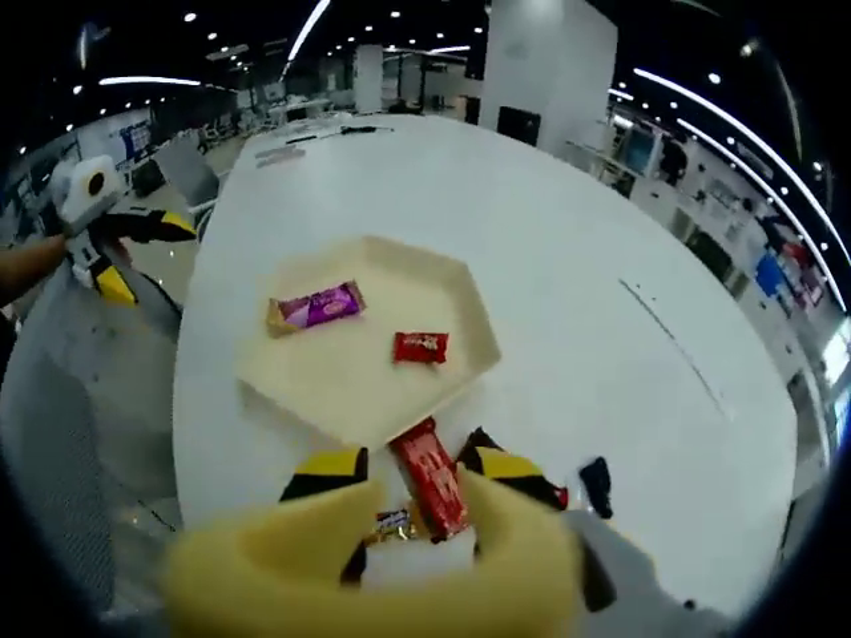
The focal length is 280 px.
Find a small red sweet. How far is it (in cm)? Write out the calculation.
Location: (412, 346)
Endpoints: (394, 346), (445, 348)
Apparent size = √((445 − 394)² + (348 − 346)²) = 51 px
True size ≈ 4.0 cm
Distance = focal length × true size / apparent size = 280 × 4.0 / 51 = 22.0 cm
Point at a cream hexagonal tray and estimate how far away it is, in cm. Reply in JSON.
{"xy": [333, 375], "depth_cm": 20.9}
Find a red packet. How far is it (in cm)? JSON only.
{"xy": [430, 465], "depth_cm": 16.1}
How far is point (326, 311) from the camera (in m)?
0.233
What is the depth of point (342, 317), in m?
0.246
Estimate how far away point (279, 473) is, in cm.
15.6
